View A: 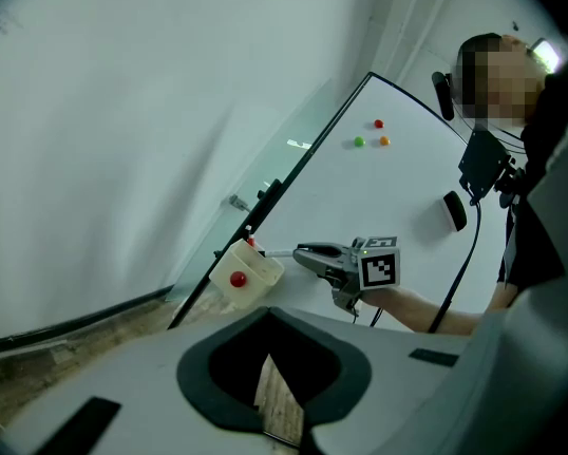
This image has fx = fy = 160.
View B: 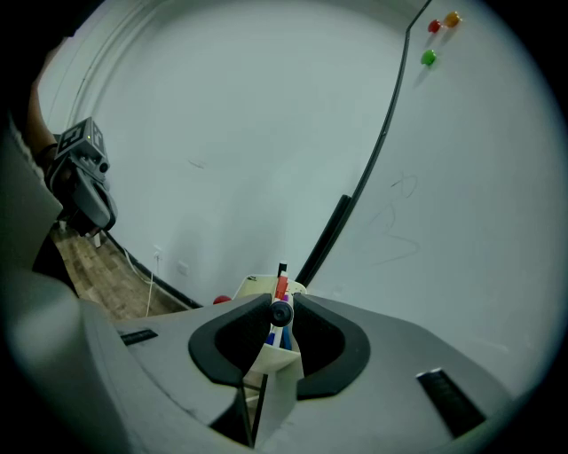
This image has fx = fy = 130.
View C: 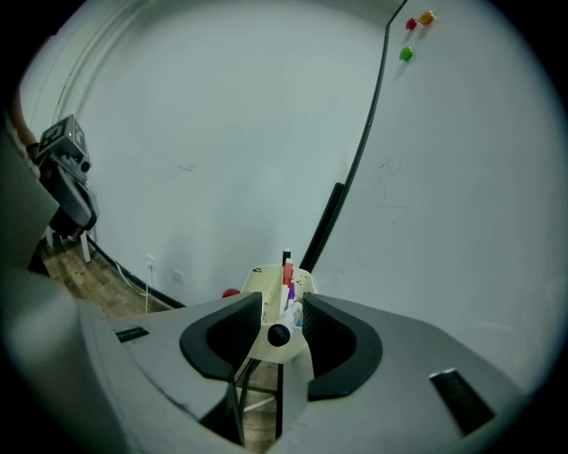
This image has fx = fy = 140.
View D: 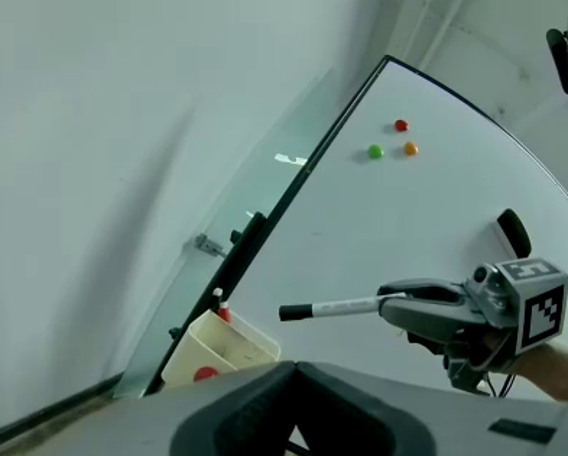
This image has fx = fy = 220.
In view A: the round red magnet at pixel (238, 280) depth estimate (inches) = 10.9
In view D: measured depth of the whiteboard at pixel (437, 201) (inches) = 14.5
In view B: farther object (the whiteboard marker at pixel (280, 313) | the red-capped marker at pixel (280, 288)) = red-capped marker
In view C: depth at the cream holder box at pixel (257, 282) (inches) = 8.6
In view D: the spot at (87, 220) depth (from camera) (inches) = 18.2
